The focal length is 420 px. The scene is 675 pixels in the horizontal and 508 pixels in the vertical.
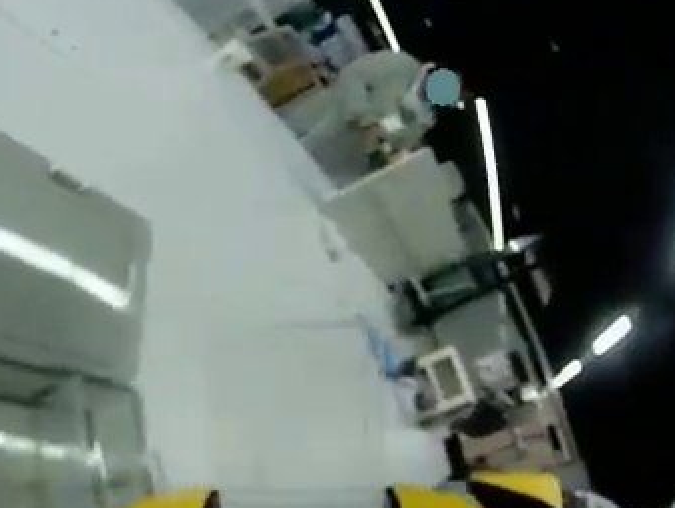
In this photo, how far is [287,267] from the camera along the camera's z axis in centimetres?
76.3

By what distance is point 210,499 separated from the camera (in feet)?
0.29

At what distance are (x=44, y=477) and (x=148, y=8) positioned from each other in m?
0.85

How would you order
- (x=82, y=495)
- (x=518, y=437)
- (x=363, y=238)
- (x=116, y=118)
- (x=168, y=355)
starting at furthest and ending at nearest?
(x=518, y=437)
(x=363, y=238)
(x=116, y=118)
(x=168, y=355)
(x=82, y=495)

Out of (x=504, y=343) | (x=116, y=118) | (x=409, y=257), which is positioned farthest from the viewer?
(x=504, y=343)

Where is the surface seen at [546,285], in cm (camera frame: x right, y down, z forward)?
(284.9, 35.2, 525.2)

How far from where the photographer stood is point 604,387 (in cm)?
442.1

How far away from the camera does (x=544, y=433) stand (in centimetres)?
484.4

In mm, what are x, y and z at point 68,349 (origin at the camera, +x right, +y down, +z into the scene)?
(-158, 53, 209)

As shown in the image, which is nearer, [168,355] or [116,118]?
[168,355]

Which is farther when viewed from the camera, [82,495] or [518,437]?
[518,437]

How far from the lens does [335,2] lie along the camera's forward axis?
3.38m

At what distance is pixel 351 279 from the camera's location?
4.060 feet

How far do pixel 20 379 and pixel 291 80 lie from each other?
3.49 m

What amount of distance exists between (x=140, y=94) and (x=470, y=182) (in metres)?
5.54

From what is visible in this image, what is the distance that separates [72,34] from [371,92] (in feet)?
4.16

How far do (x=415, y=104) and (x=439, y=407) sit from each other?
3.551 ft

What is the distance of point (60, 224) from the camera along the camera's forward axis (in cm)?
22.0

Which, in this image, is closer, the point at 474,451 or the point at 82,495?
the point at 82,495

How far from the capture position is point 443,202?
1386 mm

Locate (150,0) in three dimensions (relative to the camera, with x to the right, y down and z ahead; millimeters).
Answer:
(-379, -564, 734)

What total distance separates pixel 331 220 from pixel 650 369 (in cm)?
406.2

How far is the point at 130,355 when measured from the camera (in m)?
0.25
